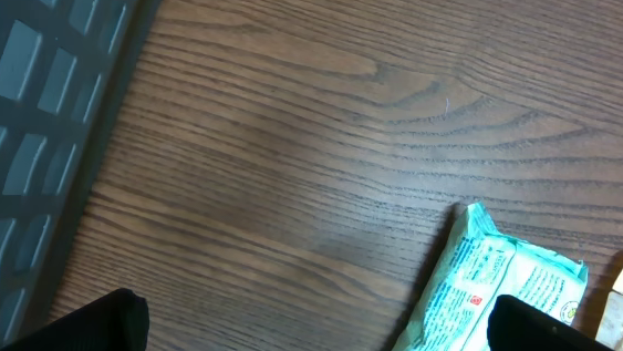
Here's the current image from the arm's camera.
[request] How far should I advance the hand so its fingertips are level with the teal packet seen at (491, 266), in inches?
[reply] About 3.0 in, forward only.
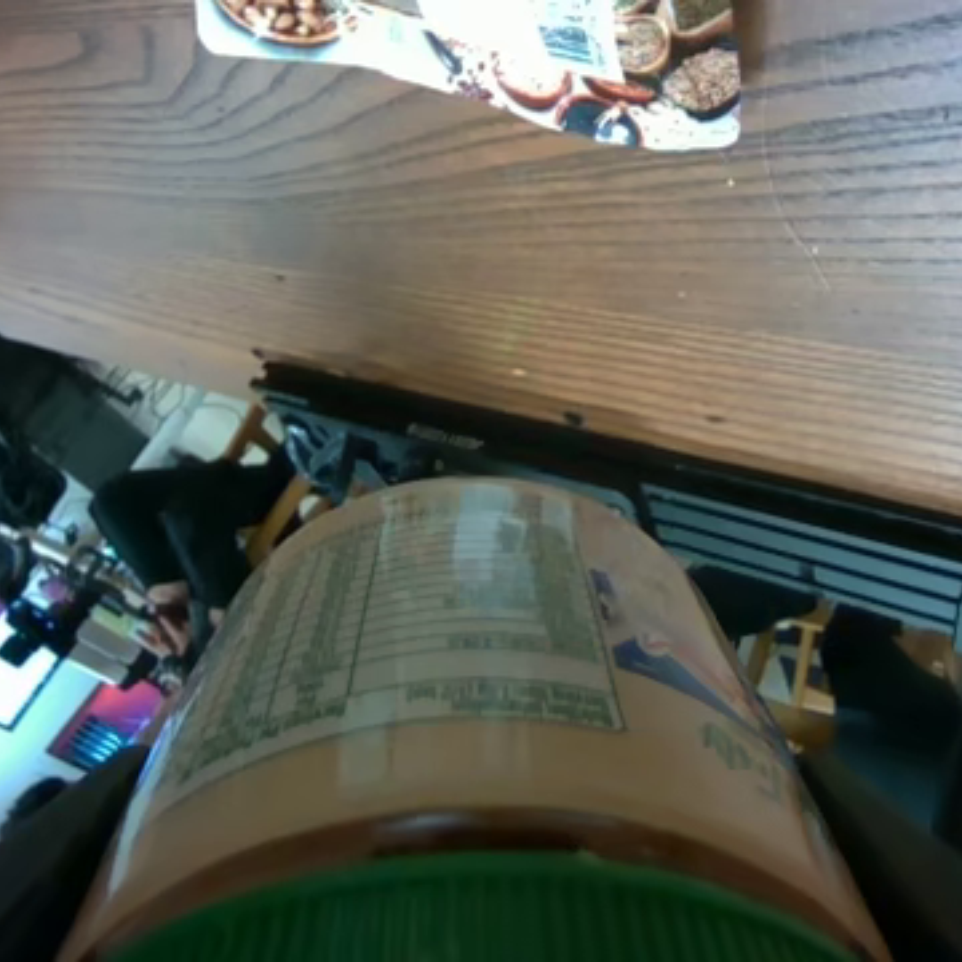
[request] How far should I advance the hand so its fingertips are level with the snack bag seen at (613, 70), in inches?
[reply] About 5.7 in, forward only.
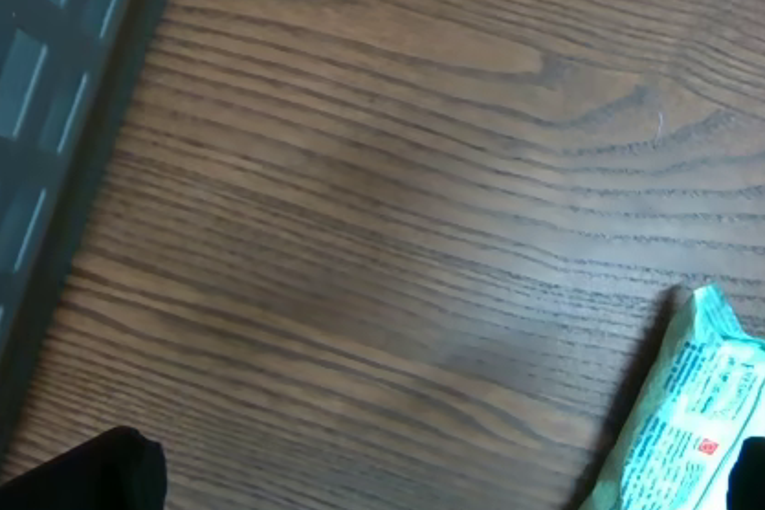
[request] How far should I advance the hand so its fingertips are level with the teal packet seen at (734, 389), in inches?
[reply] About 3.0 in, forward only.
